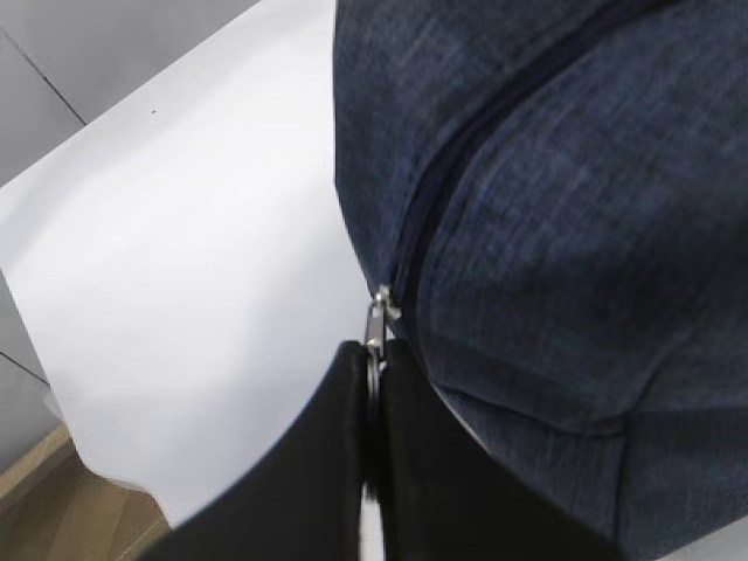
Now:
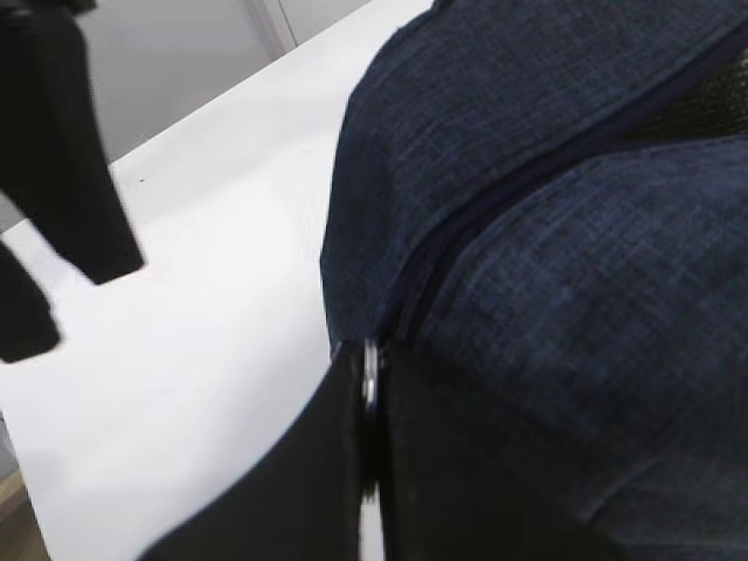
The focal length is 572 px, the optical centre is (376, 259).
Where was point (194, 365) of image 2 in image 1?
[206, 286]
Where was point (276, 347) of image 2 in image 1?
[287, 263]
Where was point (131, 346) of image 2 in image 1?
[143, 274]
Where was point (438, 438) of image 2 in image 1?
on the gripper
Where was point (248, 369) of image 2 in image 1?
[260, 286]
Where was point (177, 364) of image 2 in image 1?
[189, 286]
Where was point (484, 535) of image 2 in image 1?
on the gripper
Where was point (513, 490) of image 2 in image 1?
on the gripper
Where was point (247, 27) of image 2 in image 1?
out of view
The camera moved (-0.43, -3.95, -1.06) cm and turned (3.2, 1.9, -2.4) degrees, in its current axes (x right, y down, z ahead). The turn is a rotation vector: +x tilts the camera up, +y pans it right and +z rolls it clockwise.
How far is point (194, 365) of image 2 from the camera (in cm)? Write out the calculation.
In image 1: (206, 286)
Lens distortion: small
With the camera's turn undone = (206, 286) rotated by (-3.2, -1.9, 2.4) degrees = (183, 311)
Parallax in y = 311 - 365 = -54 px
Pixels from centre = 311 - 259 = 52 px
Depth = (focal length × move down - pixels from centre × move ahead) / parallax = (572 × (-3.95) - 52 × (-1.06)) / (-54) = (-2259.4 - (-55.12)) / (-54) = -2204.28 / (-54) = 40.8 cm
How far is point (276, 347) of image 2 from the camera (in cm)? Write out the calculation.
In image 1: (287, 263)
Lens distortion: small
With the camera's turn undone = (287, 263) rotated by (-3.2, -1.9, 2.4) degrees = (267, 291)
Parallax in y = 291 - 347 = -56 px
Pixels from centre = 291 - 259 = 32 px
Depth = (focal length × move down - pixels from centre × move ahead) / parallax = (572 × (-3.95) - 32 × (-1.06)) / (-56) = (-2259.4 - (-33.92)) / (-56) = -2225.48 / (-56) = 39.7 cm
